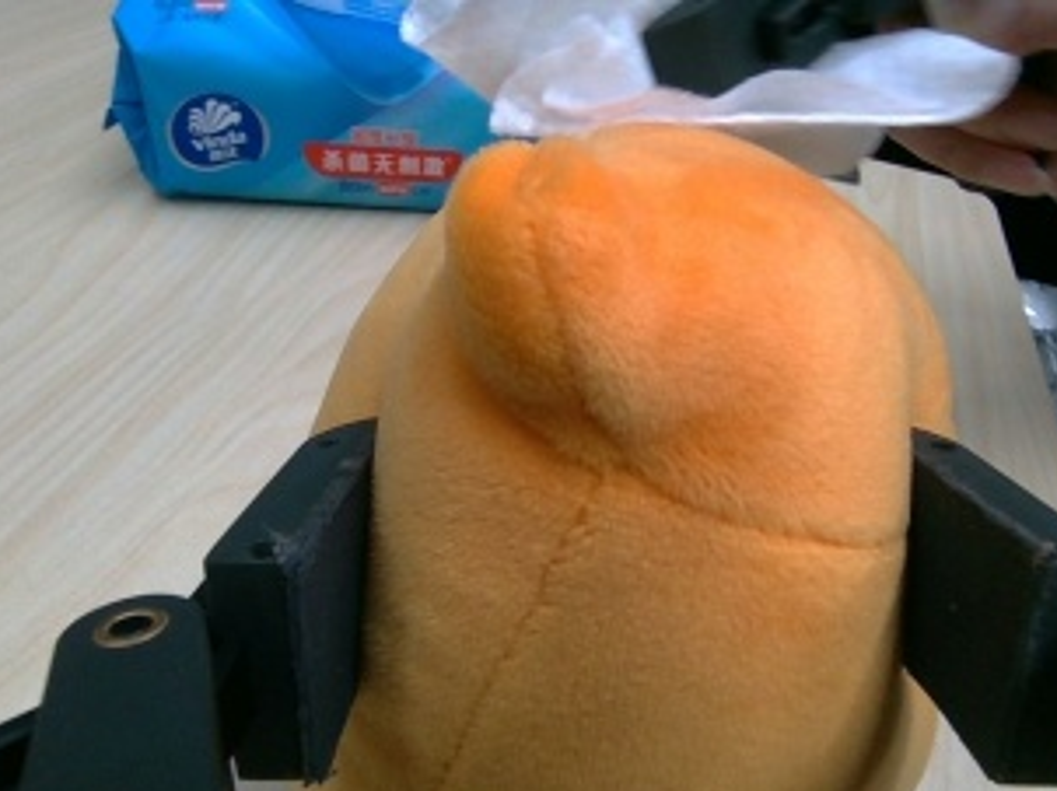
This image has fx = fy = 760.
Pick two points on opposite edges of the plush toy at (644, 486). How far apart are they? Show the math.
Physical size ~ 5.6 cm
Endpoints: (374, 479), (909, 494)
Size in pixels = sqrt((909 - 374)**2 + (494 - 479)**2) = 535 px
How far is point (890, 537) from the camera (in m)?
0.075
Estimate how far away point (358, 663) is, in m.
0.080
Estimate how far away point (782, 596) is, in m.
0.069
